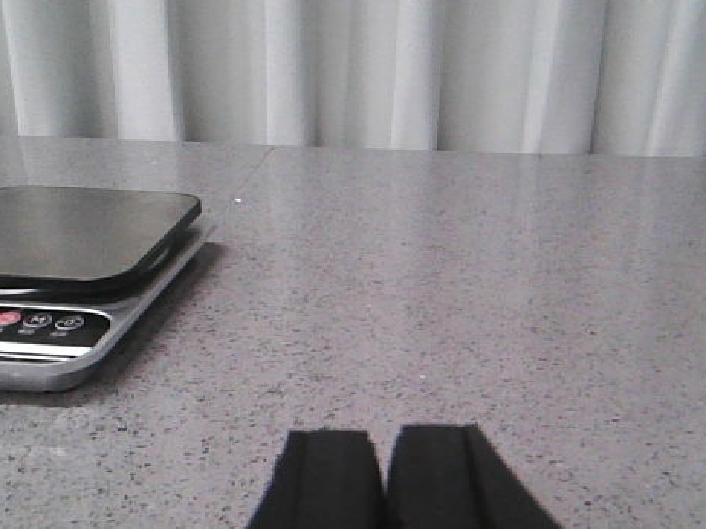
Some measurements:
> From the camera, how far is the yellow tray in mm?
Yellow tray not found
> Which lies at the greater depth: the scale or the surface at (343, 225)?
surface at (343, 225)
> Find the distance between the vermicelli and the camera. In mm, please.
Not visible
